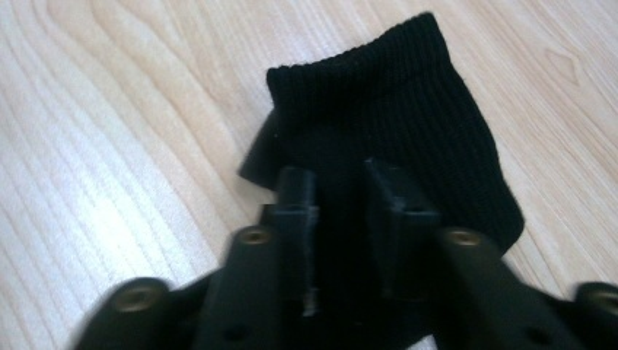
Check whether the distance from the camera to pixel (328,117) is below 5 cm. Format: JSON
=> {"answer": false}
how far away is pixel (264,86) from the camera in this shot
Measure in centimeters. Format: JSON
=> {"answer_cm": 12.4}
Which is closest to the camera between pixel (168,277) and pixel (592,137)? Format: JSON
=> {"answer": "pixel (168,277)"}
Relative to the camera, is pixel (359,213) nearer than pixel (598,177)? Format: JSON
=> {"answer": true}
